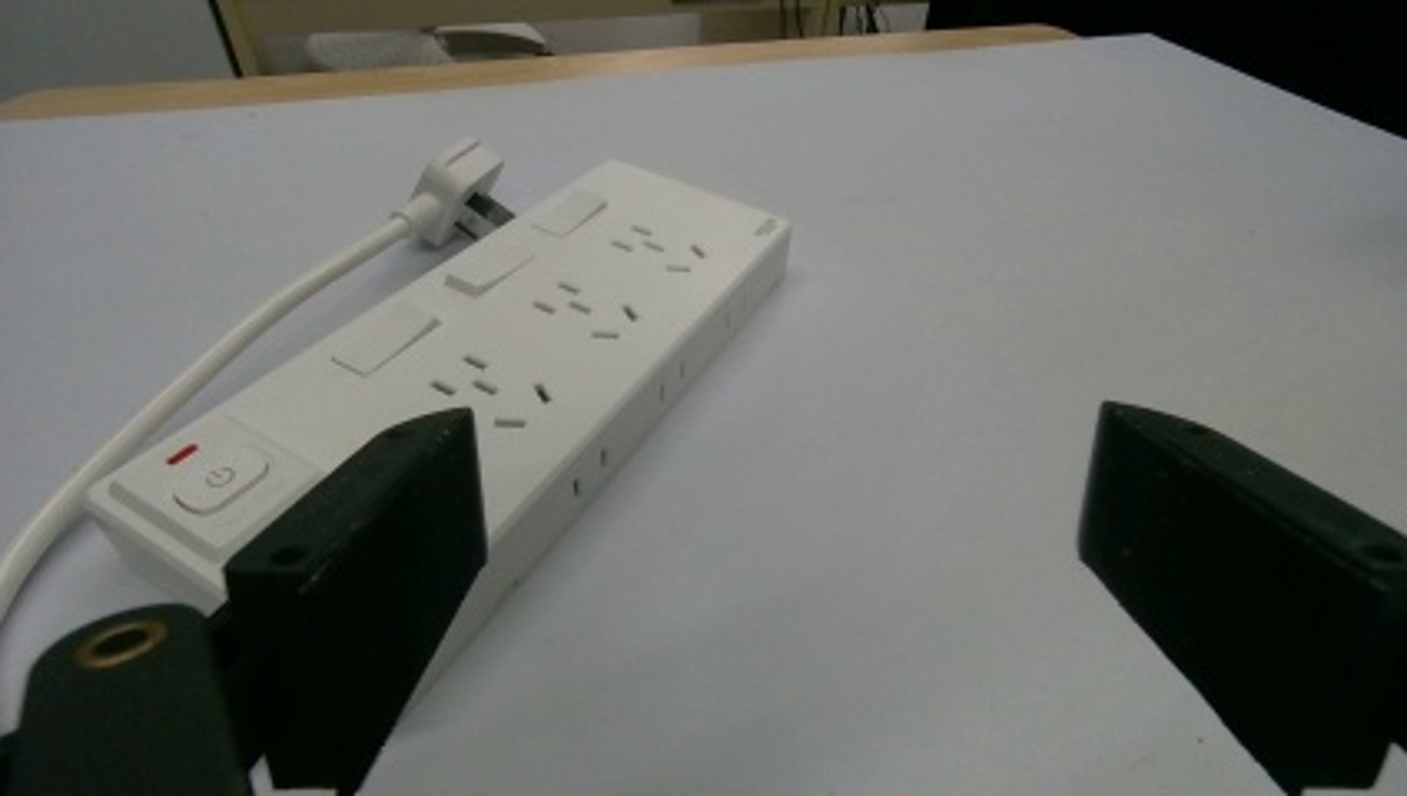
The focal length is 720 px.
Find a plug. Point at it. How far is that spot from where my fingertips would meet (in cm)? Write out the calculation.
Where the fingertips would meet: pixel (769, 439), depth ≈ 11.2 cm
Plug: pixel (456, 177), depth ≈ 26.2 cm
Ahead = object depth − fingertip depth = 26.2 − 11.2 = 15.0 cm
Right of the fingertips ≈ -10.0 cm
Down from the fingertips ≈ -8.7 cm
Distance = √(ahead² + right² + down²) = √(15.0² + (-10.0)² + (-8.7)²) = 20.0 cm
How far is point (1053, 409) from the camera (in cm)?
24.8
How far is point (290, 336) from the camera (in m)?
0.240
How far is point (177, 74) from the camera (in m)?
1.146
